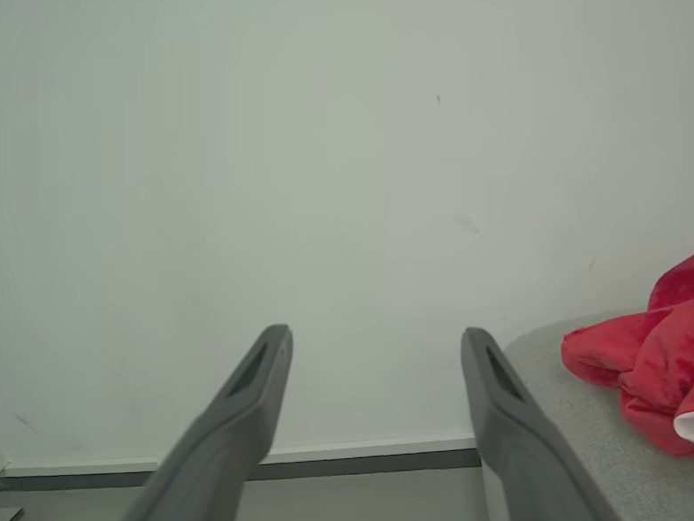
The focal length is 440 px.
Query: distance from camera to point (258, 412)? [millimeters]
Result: Approx. 84 millimeters.
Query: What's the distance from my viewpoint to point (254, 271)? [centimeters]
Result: Approx. 66.7 centimeters.
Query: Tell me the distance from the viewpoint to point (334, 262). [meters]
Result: Approx. 0.640 meters.
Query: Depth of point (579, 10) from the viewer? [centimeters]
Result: Approx. 49.2 centimeters.
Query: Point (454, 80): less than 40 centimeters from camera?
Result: Nope.
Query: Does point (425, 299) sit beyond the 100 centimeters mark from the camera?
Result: Nope.
